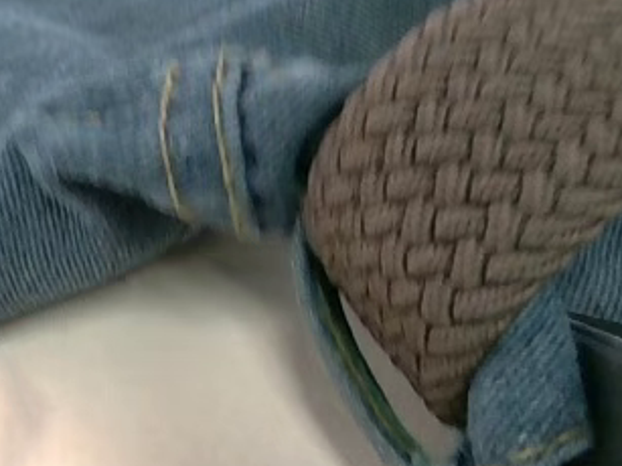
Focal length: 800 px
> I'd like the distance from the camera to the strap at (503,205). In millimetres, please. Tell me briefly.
I'd estimate 91 millimetres.
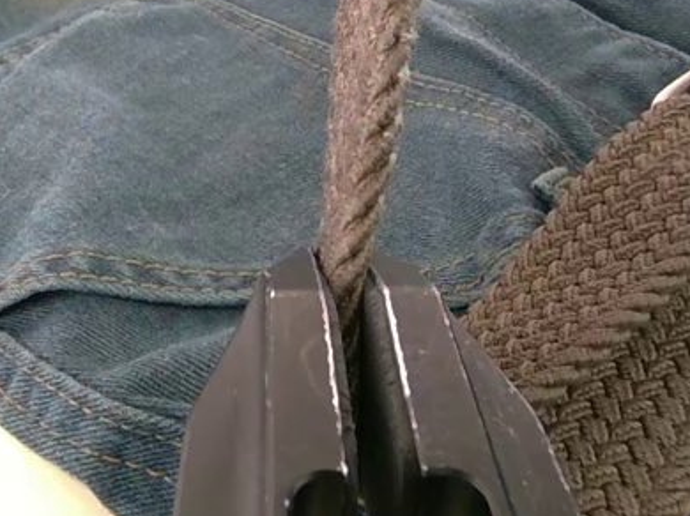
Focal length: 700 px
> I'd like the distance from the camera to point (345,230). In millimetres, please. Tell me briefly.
I'd estimate 82 millimetres.
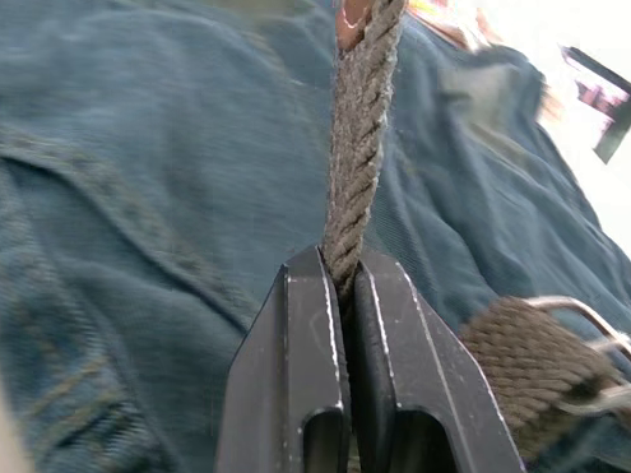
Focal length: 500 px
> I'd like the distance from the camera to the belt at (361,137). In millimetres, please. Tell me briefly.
I'd estimate 77 millimetres.
